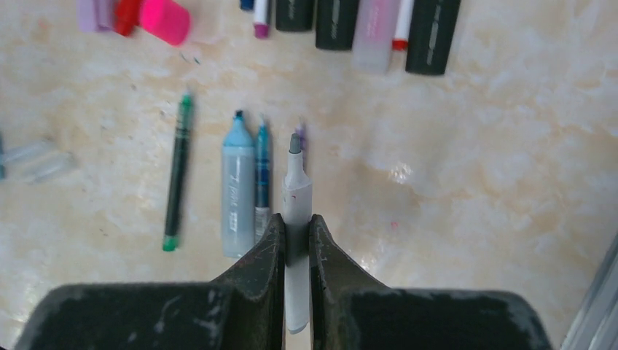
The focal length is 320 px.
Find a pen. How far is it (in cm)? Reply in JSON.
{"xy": [185, 107], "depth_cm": 22.3}
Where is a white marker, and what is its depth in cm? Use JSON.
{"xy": [404, 18], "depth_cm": 19.0}
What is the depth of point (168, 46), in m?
0.23
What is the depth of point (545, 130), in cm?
19.5
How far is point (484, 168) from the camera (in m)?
0.20
